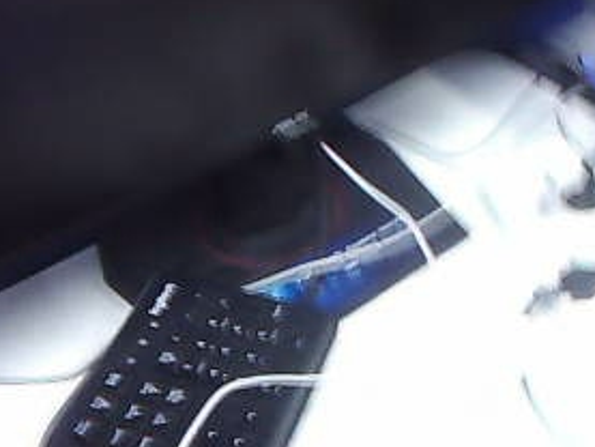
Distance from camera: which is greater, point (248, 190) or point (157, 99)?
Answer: point (248, 190)
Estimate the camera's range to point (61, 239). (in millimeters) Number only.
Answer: 639
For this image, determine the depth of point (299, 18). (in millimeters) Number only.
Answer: 637
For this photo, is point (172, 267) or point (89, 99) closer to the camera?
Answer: point (89, 99)
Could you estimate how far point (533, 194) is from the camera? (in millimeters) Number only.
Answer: 807
